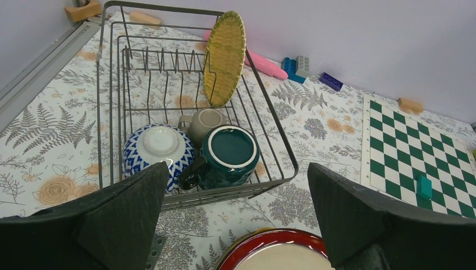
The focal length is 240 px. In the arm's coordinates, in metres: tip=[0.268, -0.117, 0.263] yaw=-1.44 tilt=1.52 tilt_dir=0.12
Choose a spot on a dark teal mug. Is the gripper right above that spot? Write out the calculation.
Dark teal mug: at (222, 169)
Where the gripper would land: (189, 253)
Gap right in the picture ≈ 0.022 m
Gap up in the picture ≈ 0.081 m
Picture right, in the arm's axes = (cos(yaw), sin(yaw)) = (cos(-1.44), sin(-1.44)) = (0.130, -0.991)
Picture up, in the arm's axes = (-sin(yaw), cos(yaw)) = (0.991, 0.130)
Move = gap right * picture right + gap up * picture up = 0.022 * (0.130, -0.991) + 0.081 * (0.991, 0.130) = (0.083, -0.011) m
Goal = tip + move = (0.268, -0.117) + (0.083, -0.011) = (0.351, -0.128) m
Distance to move = sqrt(0.083^2 + (-0.011)^2) = 0.084 m
Lined up (within 0.02 m)? 0.084 >= 0.02, so no
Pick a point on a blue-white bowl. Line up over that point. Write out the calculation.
Blue-white bowl: at (158, 143)
Where the gripper would land: (189, 253)
Gap right in the picture ≈ -0.068 m
Gap up in the picture ≈ 0.123 m
Picture right, in the arm's axes = (cos(yaw), sin(yaw)) = (cos(-1.44), sin(-1.44)) = (0.130, -0.991)
Picture up, in the arm's axes = (-sin(yaw), cos(yaw)) = (0.991, 0.130)
Move = gap right * picture right + gap up * picture up = -0.068 * (0.130, -0.991) + 0.123 * (0.991, 0.130) = (0.113, 0.083) m
Goal = tip + move = (0.268, -0.117) + (0.113, 0.083) = (0.381, -0.034) m
Distance to move = sqrt(0.113^2 + 0.083^2) = 0.140 m
Lined up before moving (within 0.02 m)? 0.140 >= 0.02, so no
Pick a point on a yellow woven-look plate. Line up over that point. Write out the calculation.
Yellow woven-look plate: at (227, 40)
Where the gripper would land: (189, 253)
Gap right in the picture ≈ 0.015 m
Gap up in the picture ≈ 0.354 m
Picture right, in the arm's axes = (cos(yaw), sin(yaw)) = (cos(-1.44), sin(-1.44)) = (0.130, -0.991)
Picture up, in the arm's axes = (-sin(yaw), cos(yaw)) = (0.991, 0.130)
Move = gap right * picture right + gap up * picture up = 0.015 * (0.130, -0.991) + 0.354 * (0.991, 0.130) = (0.353, 0.031) m
Goal = tip + move = (0.268, -0.117) + (0.353, 0.031) = (0.621, -0.086) m
Distance to move = sqrt(0.353^2 + 0.031^2) = 0.354 m
Lined up before moving (within 0.02 m)? 0.354 >= 0.02, so no
